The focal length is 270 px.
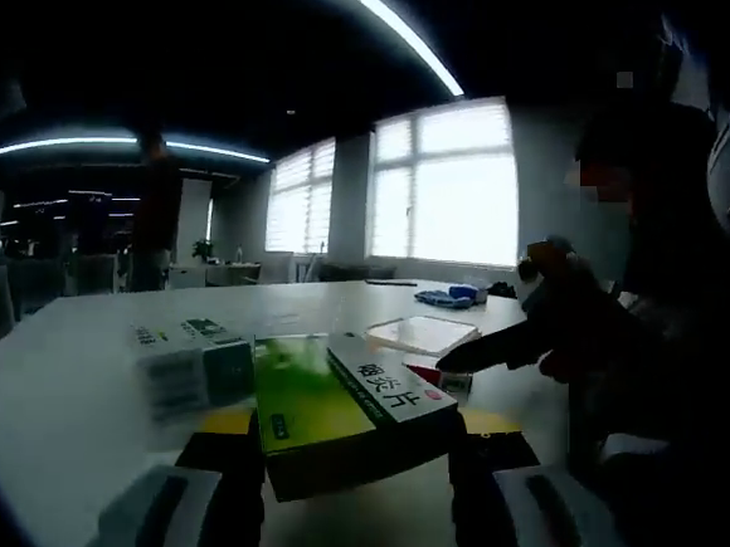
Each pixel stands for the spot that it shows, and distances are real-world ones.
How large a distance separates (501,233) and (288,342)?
2.48 meters

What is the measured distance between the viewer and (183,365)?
0.17 m

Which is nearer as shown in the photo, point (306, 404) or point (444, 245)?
point (306, 404)

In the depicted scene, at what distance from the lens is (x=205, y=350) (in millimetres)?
195

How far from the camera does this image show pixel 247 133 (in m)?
3.83

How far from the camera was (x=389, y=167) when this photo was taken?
3095 mm

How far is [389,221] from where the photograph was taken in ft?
10.19

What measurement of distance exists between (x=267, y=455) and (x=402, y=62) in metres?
3.17

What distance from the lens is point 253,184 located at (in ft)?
17.02

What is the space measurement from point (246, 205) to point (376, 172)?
3.48 meters

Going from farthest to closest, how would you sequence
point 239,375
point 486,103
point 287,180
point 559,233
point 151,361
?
1. point 287,180
2. point 486,103
3. point 559,233
4. point 239,375
5. point 151,361

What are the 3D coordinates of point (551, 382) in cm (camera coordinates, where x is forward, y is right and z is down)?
(27.1, 25.2, 14.2)

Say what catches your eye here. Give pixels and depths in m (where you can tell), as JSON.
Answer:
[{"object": "clear plastic tray", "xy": [423, 333]}, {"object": "white table", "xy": [63, 410]}, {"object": "green medicine box", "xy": [308, 410], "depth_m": 0.089}]

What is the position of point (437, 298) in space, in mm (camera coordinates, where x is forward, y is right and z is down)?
(920, 256, 88)

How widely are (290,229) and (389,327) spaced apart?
423.3 cm

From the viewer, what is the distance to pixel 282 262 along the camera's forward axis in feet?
11.12

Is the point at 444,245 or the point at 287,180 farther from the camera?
the point at 287,180

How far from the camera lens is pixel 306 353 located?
14.2 centimetres
